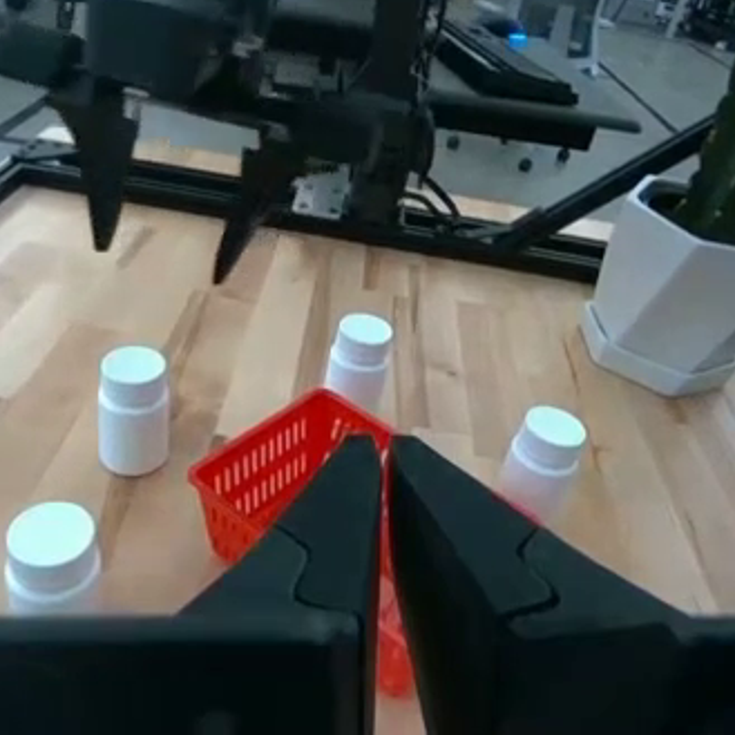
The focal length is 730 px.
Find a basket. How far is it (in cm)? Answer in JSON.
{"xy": [251, 476], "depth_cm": 40.2}
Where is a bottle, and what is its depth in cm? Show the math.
Pixel: (130, 367)
Opposite edges: (134, 347), (134, 474)
Apparent span = 474 − 347 = 127 px
True span ≈ 7.7 cm
Depth = focal length × true span ÷ apparent span = 730 × 7.7 ÷ 127 = 44.3 cm
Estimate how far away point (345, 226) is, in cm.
74.0
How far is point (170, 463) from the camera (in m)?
0.45
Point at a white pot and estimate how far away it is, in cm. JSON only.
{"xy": [682, 287], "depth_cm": 53.7}
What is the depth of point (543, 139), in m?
1.10
